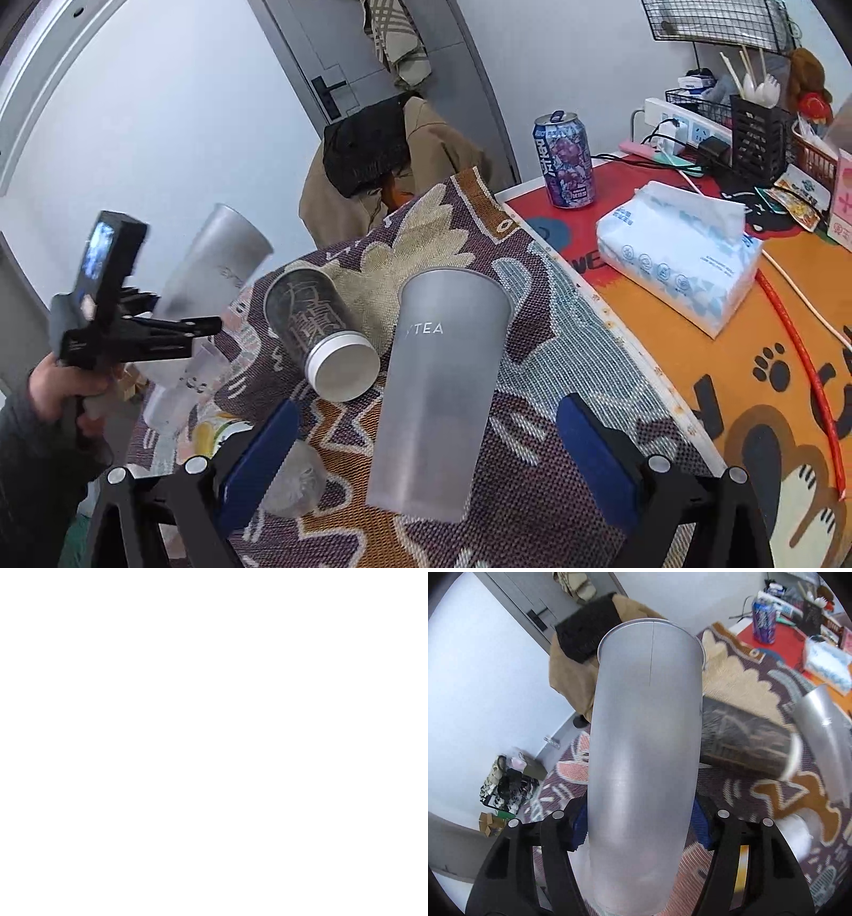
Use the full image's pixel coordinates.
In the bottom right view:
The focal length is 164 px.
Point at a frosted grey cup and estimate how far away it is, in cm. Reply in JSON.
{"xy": [645, 741], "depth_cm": 8.1}
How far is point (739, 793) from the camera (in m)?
0.18
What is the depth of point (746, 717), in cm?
15.8
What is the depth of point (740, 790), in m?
0.18
